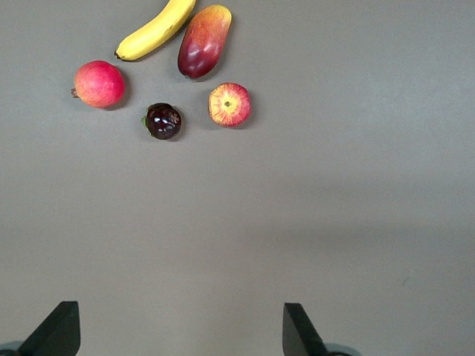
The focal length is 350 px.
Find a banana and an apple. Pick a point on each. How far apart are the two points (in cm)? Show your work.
Banana: pixel (145, 39), depth ~ 56.0 cm
Apple: pixel (229, 101), depth ~ 53.9 cm
Difference in the image plane ~ 17.1 cm
Depth difference = 56.0 - 53.9 = 2.1 cm
Straight-line distance = sqrt(difference in the image plane**2 + depth difference**2) = sqrt(17.1**2 + 2.1**2) = 17.2 cm
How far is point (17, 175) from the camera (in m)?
0.646
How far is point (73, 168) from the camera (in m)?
0.637
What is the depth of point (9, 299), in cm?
68.9
